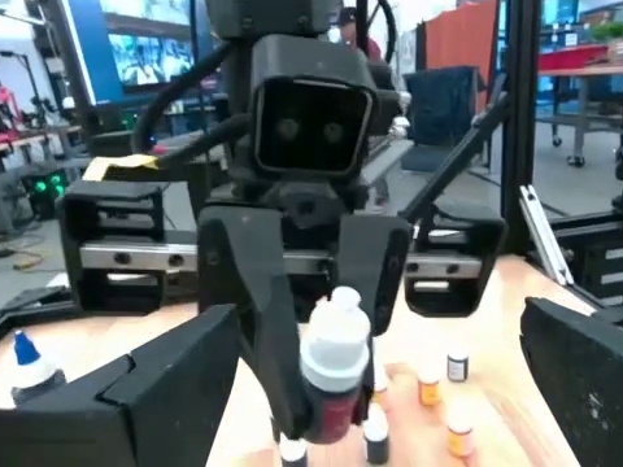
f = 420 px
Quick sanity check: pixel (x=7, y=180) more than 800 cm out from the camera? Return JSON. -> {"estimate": false}
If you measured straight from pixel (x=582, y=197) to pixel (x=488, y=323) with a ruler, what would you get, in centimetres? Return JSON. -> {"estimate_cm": 322.3}
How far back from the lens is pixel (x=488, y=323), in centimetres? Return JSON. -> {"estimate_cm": 44.5}
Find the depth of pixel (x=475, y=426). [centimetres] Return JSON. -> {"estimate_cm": 31.8}
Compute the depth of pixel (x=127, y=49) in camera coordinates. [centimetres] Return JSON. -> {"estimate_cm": 105.5}
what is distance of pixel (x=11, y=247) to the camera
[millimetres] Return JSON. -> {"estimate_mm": 3358}
